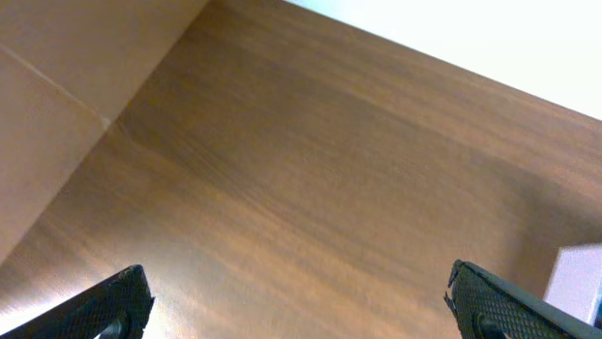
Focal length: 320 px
Question: What's the range from the camera to the surface at (x=194, y=53), in cm?
Answer: The depth is 66.6 cm.

Question: Is the surface at (x=196, y=193) less than 100 cm out from the lens?
Answer: Yes

Question: Relative to the camera, is the surface at (x=200, y=34) nearer than the surface at (x=531, y=58)?
Answer: No

Question: Judging by depth only, is the surface at (x=587, y=13) nearer to the viewer than the surface at (x=280, y=116)?
Answer: Yes

